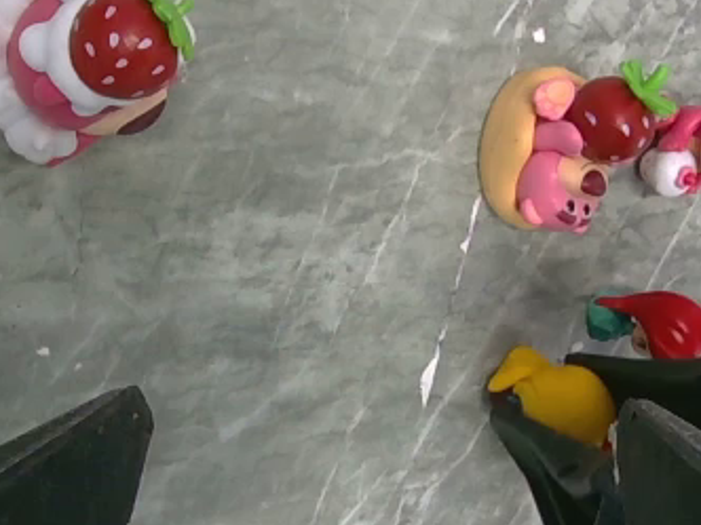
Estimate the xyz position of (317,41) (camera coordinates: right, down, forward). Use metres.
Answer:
(-0.010, -0.070, 0.267)

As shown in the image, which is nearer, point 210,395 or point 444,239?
point 210,395

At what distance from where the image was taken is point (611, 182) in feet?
1.184

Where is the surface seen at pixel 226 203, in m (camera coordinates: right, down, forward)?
(-0.038, -0.018, 0.263)

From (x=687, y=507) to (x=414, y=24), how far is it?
0.705 ft

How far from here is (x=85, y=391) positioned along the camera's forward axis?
25.2 cm

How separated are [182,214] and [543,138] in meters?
0.129

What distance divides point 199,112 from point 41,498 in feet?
0.526

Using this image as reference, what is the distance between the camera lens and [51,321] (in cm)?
24.2

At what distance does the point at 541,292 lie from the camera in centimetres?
35.3

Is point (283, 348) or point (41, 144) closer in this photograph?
point (41, 144)

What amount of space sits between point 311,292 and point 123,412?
5.93 inches

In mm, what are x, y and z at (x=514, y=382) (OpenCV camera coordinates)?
(68, 50, 335)

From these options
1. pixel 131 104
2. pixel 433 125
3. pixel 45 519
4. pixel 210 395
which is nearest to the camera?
pixel 45 519

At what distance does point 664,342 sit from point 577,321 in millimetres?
43

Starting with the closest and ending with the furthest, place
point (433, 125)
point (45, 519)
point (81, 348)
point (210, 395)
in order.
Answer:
1. point (45, 519)
2. point (81, 348)
3. point (210, 395)
4. point (433, 125)

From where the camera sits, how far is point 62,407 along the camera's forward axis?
9.83 inches

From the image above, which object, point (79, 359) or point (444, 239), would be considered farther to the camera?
point (444, 239)

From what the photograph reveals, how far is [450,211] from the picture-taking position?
0.314m

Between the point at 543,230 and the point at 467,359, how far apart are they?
2.49 inches

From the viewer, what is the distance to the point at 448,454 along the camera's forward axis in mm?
346

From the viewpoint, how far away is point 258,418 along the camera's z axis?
28.8 cm

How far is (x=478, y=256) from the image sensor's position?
0.327 m
